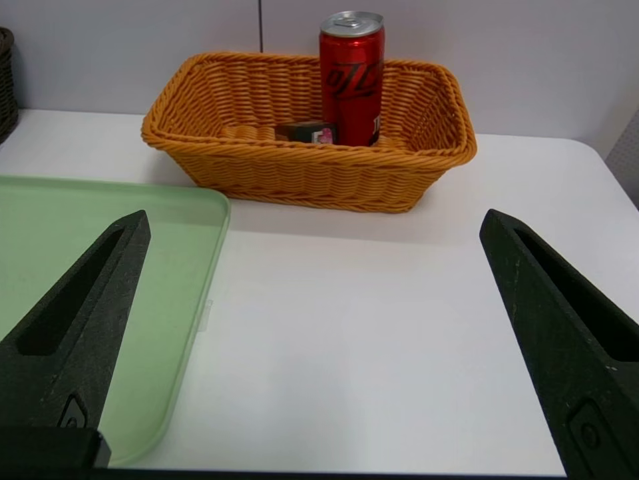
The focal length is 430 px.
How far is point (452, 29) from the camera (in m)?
0.457
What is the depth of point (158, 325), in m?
0.336
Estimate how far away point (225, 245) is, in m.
0.403
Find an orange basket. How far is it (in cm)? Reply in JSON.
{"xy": [233, 94], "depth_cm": 51.5}
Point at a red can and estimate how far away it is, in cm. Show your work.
Location: (351, 29)
Edge pixels: (321, 78), (381, 78)
Size in pixels = 381 − 321 = 60 px
Real size ≈ 5.2 cm
Depth = focal length × real size ÷ size in pixels = 430 × 5.2 ÷ 60 = 37.3 cm
